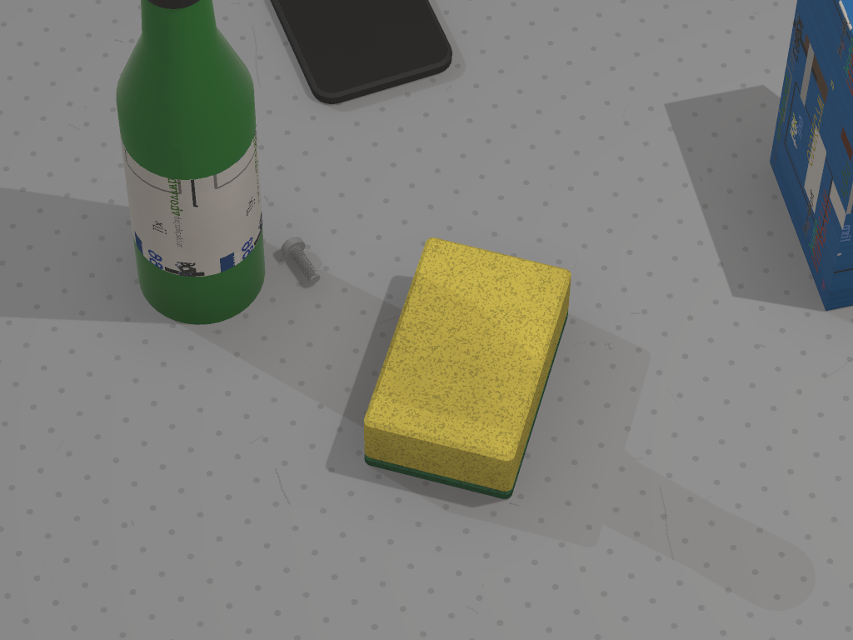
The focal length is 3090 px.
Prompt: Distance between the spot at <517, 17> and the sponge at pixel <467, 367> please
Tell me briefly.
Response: Around 23 cm, point to point.

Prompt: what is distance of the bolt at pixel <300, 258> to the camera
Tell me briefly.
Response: About 145 cm from the camera.

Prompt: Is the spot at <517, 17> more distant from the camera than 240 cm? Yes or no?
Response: no

